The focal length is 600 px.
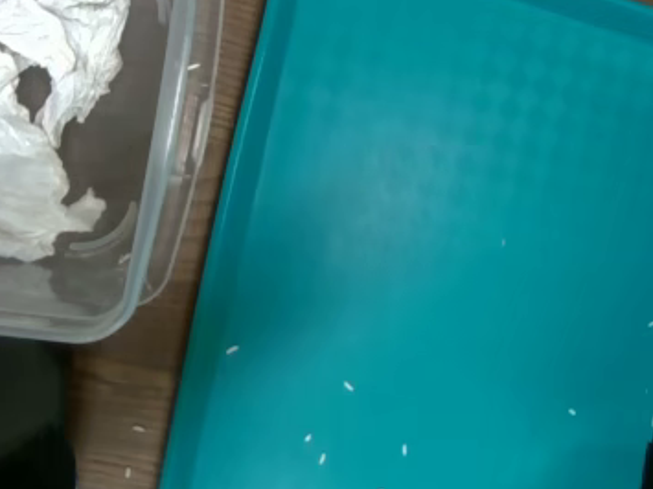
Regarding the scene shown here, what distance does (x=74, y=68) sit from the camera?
28.0 centimetres

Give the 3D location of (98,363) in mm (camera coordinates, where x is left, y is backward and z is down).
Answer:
(118, -316, 61)

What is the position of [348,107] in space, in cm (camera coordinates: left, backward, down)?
(-1.2, -31.8, -7.3)

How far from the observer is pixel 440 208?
330 millimetres

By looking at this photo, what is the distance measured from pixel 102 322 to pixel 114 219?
0.099m

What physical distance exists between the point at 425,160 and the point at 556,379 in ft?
0.501

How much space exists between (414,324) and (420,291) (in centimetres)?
1.9

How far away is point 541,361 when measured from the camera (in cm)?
34.6

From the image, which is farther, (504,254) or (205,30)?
(504,254)

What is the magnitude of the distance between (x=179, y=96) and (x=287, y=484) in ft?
0.725

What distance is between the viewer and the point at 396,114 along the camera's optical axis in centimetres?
32.2

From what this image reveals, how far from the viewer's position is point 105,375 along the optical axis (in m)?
0.317

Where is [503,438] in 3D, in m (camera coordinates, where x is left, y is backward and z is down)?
(-0.105, -0.347, 0.115)

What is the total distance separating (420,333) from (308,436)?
8.4 centimetres

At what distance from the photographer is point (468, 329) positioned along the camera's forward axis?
1.109ft

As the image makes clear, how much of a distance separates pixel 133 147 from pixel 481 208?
0.614ft

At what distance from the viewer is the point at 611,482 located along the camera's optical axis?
361 mm

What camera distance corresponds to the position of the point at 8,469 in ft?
0.266

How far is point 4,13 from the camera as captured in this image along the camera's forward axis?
26.7 cm

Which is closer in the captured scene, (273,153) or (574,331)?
(273,153)
